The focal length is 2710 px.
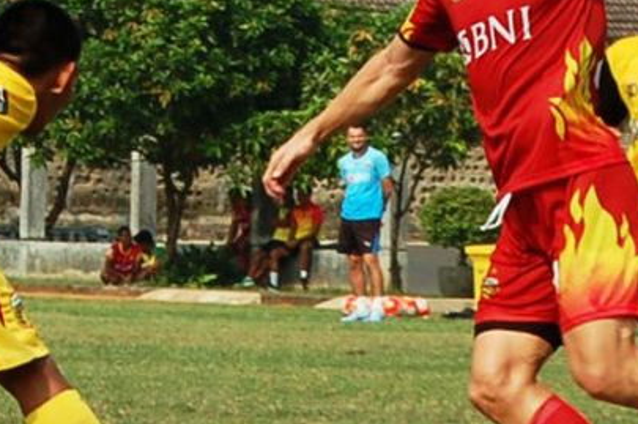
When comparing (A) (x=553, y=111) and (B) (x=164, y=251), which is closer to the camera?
(A) (x=553, y=111)

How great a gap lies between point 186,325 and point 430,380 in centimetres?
661

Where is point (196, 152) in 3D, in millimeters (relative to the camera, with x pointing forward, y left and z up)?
(32815, 1486, 724)

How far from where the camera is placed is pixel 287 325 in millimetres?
22642

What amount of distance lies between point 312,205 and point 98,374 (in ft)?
56.4

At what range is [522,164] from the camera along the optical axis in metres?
7.83

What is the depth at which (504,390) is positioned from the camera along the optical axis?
7833mm

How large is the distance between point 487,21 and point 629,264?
808 millimetres

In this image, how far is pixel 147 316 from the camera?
24.1 m

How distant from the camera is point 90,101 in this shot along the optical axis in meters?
32.4

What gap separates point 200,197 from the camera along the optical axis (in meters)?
41.9

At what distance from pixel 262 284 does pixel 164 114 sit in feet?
7.68

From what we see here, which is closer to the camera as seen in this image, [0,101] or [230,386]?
[0,101]

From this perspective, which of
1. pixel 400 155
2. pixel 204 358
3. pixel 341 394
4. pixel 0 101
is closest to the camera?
pixel 0 101

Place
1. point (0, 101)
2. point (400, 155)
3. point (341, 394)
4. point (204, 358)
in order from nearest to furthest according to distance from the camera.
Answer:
point (0, 101) → point (341, 394) → point (204, 358) → point (400, 155)

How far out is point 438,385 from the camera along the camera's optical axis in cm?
1550

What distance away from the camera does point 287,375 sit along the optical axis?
16107mm

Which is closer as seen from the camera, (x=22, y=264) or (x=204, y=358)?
(x=204, y=358)

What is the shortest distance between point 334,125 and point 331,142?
900 inches

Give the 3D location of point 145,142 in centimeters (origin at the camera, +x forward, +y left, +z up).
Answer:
(3305, 211, 84)

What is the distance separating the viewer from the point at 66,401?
762 centimetres

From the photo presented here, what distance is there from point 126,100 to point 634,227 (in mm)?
24606

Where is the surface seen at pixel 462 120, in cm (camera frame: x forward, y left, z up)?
(3091, -164, 104)
